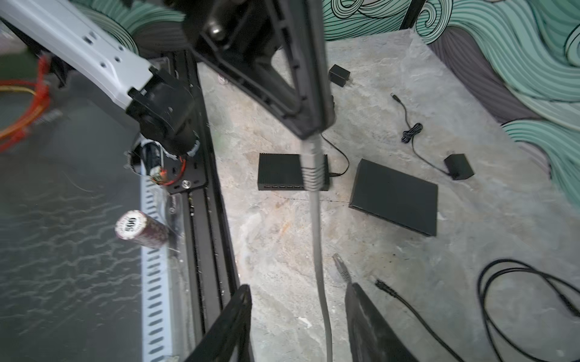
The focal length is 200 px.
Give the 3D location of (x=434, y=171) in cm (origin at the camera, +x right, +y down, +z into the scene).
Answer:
(30.2, -1.3, 45.4)

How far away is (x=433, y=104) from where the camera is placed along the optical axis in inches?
21.48

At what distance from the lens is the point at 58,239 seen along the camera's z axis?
0.343m

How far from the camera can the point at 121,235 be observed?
0.286 metres

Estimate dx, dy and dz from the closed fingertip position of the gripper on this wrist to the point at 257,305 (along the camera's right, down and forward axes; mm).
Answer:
(-64, 140, 229)

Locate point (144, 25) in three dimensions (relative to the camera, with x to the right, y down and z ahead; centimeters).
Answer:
(-38.5, -35.5, 50.8)

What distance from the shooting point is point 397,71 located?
594 millimetres

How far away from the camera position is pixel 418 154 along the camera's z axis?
0.470 metres

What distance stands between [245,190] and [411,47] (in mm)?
669

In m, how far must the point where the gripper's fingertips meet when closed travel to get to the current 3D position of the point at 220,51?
0.121

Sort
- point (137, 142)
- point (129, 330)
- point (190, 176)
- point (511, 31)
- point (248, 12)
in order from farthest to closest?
point (511, 31), point (137, 142), point (190, 176), point (129, 330), point (248, 12)

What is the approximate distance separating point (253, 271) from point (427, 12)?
2.906 ft

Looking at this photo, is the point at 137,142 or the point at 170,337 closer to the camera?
the point at 170,337

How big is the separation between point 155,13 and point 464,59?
84.4cm

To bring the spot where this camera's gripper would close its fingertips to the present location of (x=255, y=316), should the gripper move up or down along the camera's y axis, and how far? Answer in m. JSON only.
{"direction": "down", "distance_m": 0.152}

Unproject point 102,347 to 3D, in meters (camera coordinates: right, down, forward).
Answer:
(-0.276, 0.223, 0.287)

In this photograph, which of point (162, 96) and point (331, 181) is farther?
point (331, 181)

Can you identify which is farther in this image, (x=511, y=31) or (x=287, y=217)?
(x=511, y=31)

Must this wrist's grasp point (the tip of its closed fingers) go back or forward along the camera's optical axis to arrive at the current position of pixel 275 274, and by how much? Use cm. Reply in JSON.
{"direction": "forward", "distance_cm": 25.0}

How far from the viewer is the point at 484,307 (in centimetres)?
33.9

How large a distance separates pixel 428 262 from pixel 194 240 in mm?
422

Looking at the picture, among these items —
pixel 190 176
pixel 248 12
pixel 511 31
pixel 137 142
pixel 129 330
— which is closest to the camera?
pixel 248 12

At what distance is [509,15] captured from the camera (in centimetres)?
48.9

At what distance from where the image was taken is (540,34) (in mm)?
450

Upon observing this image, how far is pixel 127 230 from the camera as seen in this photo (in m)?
0.290

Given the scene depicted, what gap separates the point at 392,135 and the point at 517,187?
0.285m

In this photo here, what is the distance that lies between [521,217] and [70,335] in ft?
2.639
